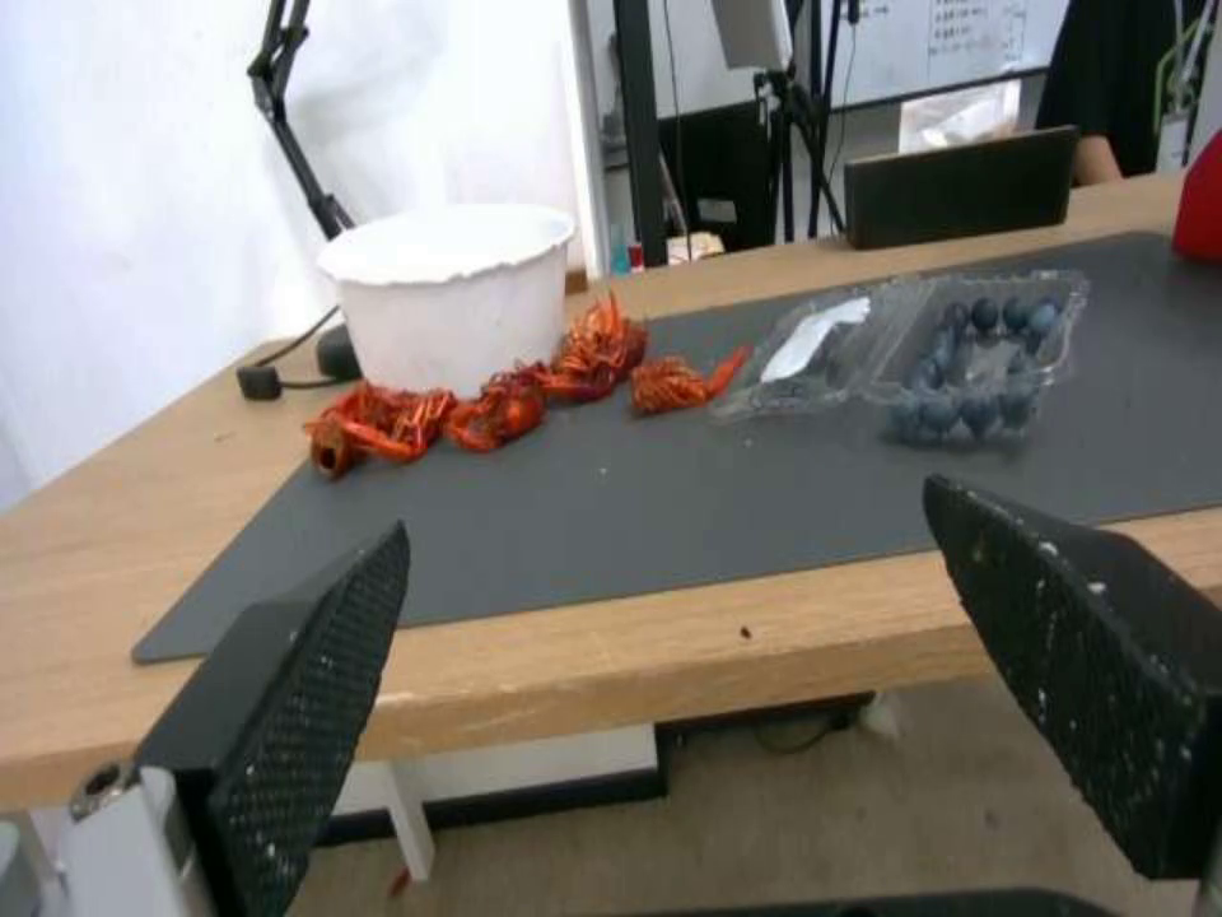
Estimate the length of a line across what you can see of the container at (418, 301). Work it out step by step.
Real span ≈ 18.3 cm
Endpoints: (339, 301), (563, 301)
Span in pixels = 563 - 339 = 224 px
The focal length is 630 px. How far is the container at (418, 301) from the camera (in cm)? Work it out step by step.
Depth = focal length · real span / span in pixels = 630 · 18.3 / 224 = 51.5 cm
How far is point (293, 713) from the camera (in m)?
0.080
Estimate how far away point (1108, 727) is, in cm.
7.5
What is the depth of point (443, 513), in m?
0.385
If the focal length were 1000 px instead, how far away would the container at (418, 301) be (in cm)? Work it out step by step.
Depth = focal length · real span / span in pixels = 1000 · 18.3 / 224 = 81.7 cm
